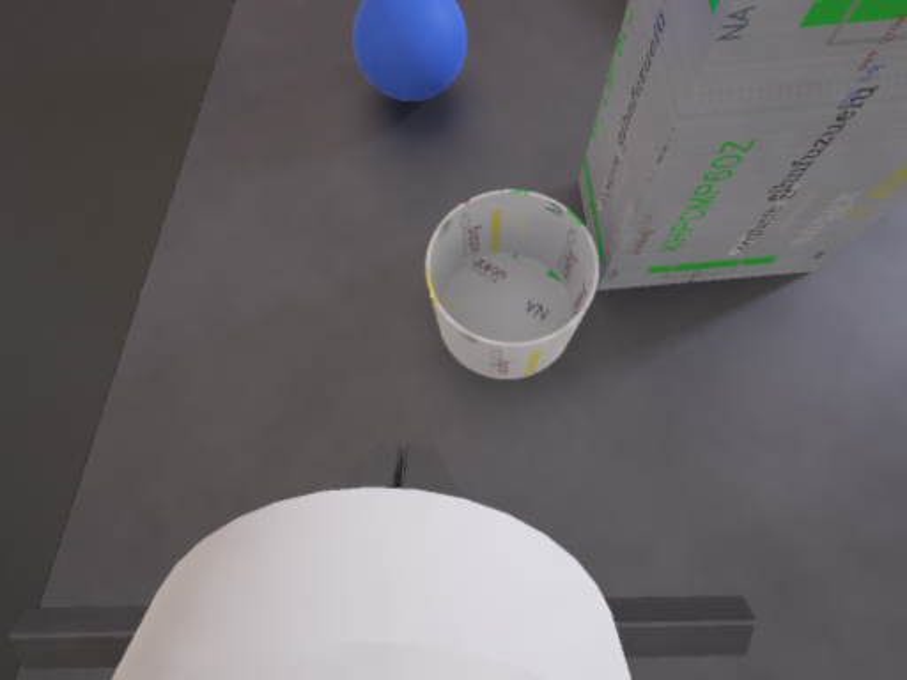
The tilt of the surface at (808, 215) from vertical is 0°.
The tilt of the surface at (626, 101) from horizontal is 90°.
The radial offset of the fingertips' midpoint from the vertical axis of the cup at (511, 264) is 0.09 m.
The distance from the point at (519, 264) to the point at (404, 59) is 0.11 m.
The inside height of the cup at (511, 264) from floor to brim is 0.05 m.
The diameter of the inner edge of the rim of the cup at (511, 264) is 0.06 m.
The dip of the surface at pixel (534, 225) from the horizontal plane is 88°.
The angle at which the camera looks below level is 71°.
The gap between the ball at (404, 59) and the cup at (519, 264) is 0.08 m.
